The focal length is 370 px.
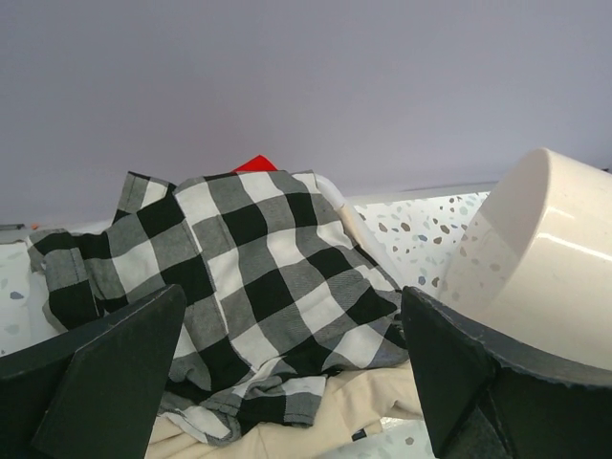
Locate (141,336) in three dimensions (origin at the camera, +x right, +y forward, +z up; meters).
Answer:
(-0.051, 0.110, -0.031)

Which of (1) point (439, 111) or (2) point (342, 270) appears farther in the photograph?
(1) point (439, 111)

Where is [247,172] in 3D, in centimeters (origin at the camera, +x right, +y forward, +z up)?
(-7.2, 41.5, 6.7)

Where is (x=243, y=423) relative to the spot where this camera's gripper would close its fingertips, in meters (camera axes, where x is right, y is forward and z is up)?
(-0.046, 0.145, -0.126)

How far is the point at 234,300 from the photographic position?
0.350m

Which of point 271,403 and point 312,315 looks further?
point 312,315

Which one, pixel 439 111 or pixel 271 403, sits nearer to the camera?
pixel 271 403

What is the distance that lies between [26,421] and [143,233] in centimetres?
30.7

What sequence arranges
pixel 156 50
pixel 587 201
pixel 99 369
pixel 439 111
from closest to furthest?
pixel 99 369
pixel 587 201
pixel 156 50
pixel 439 111

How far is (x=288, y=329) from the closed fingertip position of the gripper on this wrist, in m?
0.216

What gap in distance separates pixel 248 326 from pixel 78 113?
0.983ft

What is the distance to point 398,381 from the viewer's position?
320 millimetres

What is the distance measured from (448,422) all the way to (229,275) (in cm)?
27.7

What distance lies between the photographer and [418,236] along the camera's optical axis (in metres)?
0.605

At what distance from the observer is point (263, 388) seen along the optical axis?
0.311m

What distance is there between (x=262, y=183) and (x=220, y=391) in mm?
216

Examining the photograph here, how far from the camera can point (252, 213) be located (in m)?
0.382

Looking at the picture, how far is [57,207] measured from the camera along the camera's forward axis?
0.504 meters

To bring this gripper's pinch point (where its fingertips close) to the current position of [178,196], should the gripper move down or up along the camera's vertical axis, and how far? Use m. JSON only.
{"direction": "up", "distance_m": 0.060}

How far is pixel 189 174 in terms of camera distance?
1.711ft

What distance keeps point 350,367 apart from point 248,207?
0.606ft

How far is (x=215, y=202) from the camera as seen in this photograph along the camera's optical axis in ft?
1.233

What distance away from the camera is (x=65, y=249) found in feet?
0.993

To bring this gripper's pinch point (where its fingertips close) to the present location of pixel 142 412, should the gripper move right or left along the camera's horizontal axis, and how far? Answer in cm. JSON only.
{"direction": "left", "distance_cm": 4.3}

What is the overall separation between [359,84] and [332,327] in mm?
305

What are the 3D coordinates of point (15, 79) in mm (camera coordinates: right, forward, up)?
(-290, 361, 149)

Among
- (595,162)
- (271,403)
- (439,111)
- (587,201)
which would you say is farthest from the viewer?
(595,162)
